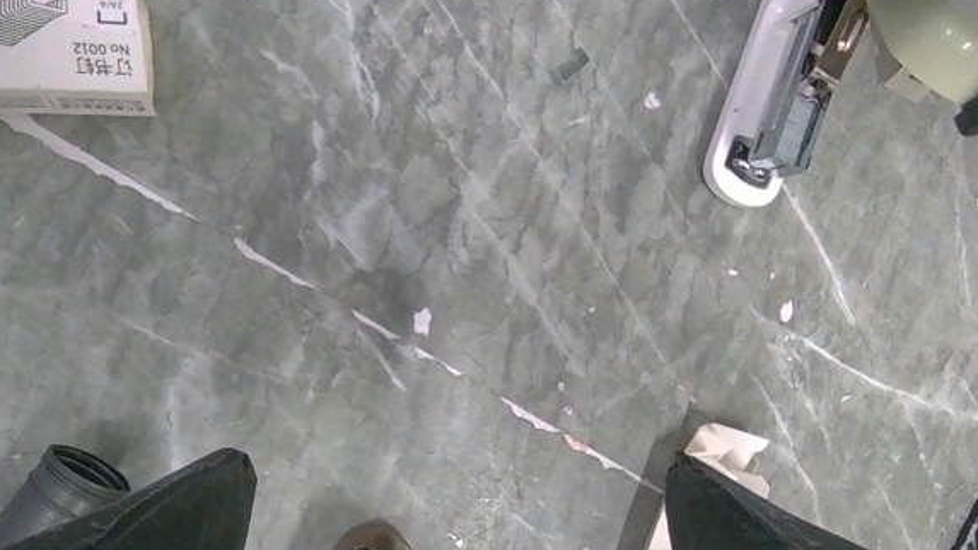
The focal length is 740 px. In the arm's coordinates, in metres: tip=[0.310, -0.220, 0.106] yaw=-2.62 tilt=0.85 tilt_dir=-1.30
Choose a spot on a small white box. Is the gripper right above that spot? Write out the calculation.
Small white box: at (17, 48)
Going straight down, the gripper lands at: (386, 411)
Offset right in the image: about -0.098 m
Offset up in the image: about 0.097 m
Image right, in the arm's axes = (cos(yaw), sin(yaw)) = (cos(-2.62), sin(-2.62)) = (-0.867, -0.498)
Image up, in the arm's axes = (-sin(yaw), cos(yaw)) = (0.498, -0.867)
Move = offset right * image right + offset up * image up = -0.098 * (-0.867, -0.498) + 0.097 * (0.498, -0.867) = (0.133, -0.035) m
Goal = tip + move = (0.310, -0.220) + (0.133, -0.035) = (0.443, -0.255) m
Length of the move = sqrt(0.133^2 + (-0.035)^2) = 0.138 m
Lined up (within 0.02 m)? 0.138 >= 0.02, so no
